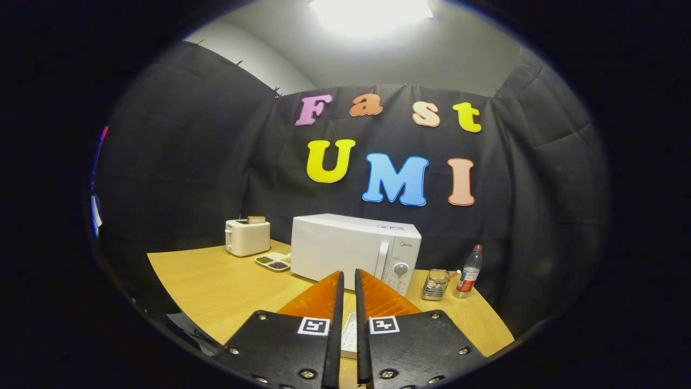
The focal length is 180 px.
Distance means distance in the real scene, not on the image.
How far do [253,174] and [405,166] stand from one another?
1.017m

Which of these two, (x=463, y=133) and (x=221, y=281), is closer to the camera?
(x=221, y=281)

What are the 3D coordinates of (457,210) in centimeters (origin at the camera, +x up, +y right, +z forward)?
(-5.7, 56.0, 81.3)

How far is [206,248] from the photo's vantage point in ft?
1.881

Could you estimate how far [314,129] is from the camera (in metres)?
1.089

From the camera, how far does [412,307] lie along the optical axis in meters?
0.082

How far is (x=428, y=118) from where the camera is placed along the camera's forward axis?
925 mm

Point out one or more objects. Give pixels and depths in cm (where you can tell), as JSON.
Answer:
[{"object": "bright light", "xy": [370, 13]}, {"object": "white microwave", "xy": [353, 249], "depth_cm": 47.8}, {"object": "white toaster", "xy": [247, 236], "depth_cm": 63.3}, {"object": "clear plastic bottle", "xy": [468, 272]}, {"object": "wire holder", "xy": [435, 284]}, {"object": "small divided dish", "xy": [274, 261], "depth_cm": 61.8}]

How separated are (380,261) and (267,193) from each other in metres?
0.942

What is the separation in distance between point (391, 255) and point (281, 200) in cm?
84.6

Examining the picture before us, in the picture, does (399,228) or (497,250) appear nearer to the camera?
(399,228)

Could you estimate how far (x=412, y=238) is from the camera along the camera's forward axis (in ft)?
1.447

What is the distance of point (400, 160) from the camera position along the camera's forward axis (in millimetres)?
926

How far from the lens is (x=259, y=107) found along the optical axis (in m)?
1.099

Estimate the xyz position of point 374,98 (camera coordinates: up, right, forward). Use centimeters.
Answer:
(82.9, 16.7, 103.2)

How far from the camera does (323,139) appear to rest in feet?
3.474

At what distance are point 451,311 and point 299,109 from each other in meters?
1.577

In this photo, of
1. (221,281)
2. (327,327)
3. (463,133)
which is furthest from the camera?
(463,133)
